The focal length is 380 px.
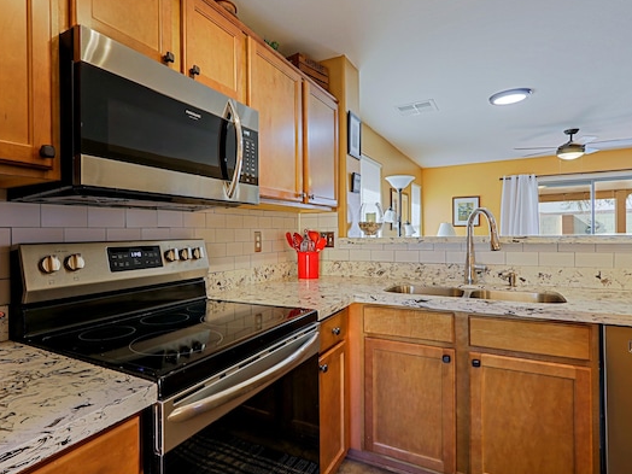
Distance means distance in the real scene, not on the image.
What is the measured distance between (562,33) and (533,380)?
6.45 feet

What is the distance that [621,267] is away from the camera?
1.89m

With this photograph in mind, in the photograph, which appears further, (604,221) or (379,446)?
(604,221)

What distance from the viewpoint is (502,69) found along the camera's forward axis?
276cm

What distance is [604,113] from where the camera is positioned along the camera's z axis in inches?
153

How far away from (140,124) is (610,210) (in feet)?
21.5

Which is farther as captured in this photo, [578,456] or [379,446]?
[379,446]

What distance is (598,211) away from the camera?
572 cm

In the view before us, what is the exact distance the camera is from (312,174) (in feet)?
7.05

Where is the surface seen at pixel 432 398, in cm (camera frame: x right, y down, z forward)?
(49, 69, 166)

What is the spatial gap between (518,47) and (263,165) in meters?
1.83

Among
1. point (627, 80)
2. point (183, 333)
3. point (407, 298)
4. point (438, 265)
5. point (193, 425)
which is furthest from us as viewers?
point (627, 80)

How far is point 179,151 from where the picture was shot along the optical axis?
1179 mm

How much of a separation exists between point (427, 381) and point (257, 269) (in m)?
1.05

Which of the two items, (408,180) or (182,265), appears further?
(408,180)

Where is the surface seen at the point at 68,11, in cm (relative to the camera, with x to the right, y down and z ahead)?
(-64, -58, 94)

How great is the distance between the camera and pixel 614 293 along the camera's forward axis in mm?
1811

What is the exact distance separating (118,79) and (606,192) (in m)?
6.64

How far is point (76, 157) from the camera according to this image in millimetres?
896

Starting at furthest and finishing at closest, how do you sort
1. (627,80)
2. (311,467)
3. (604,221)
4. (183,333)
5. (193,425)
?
1. (604,221)
2. (627,80)
3. (311,467)
4. (183,333)
5. (193,425)

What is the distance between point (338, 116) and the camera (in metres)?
2.48

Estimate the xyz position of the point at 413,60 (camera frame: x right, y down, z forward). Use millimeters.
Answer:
(629, -1154, 2546)

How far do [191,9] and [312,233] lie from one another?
54.5 inches
